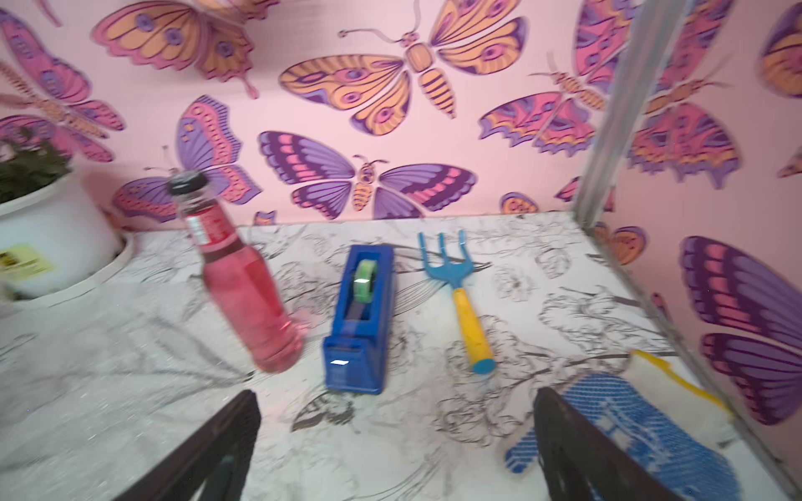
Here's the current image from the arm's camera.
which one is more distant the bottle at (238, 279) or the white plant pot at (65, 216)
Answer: The white plant pot
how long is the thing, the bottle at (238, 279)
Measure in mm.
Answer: 209 millimeters
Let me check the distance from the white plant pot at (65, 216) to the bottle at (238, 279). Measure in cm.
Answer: 38.8 centimeters
